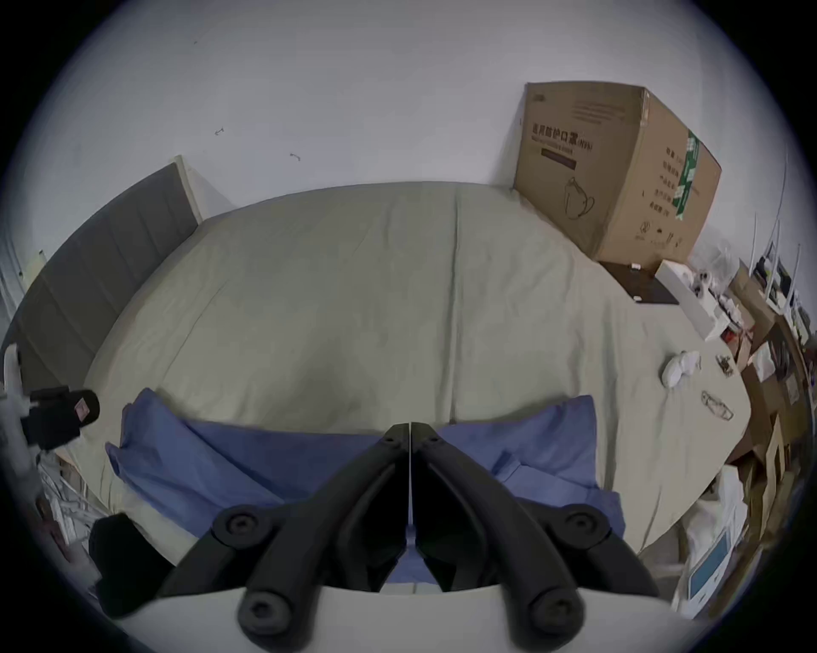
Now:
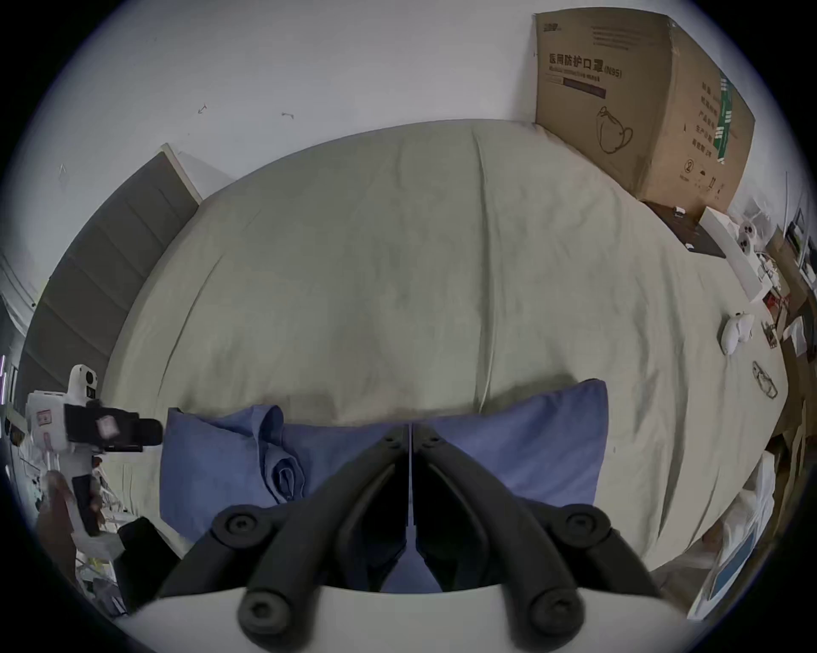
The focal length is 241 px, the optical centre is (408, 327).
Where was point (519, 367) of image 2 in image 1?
[466, 396]
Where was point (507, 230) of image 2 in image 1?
[469, 291]
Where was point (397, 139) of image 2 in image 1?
[389, 195]
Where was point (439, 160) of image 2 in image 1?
[422, 222]
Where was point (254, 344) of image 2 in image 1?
[254, 362]
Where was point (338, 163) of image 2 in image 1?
[335, 211]
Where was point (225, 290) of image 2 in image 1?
[227, 312]
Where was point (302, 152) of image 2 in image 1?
[303, 192]
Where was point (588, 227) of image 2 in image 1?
[539, 289]
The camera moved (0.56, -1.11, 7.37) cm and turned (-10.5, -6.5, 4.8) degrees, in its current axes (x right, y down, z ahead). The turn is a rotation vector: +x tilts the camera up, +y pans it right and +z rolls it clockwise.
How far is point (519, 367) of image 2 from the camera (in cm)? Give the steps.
In image 1: (466, 396)
Lens distortion: too large to triangulate
Depth ≈ 19.9 cm
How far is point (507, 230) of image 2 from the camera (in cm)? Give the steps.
In image 1: (469, 291)
Lens distortion: too large to triangulate
Depth ≈ 29.1 cm
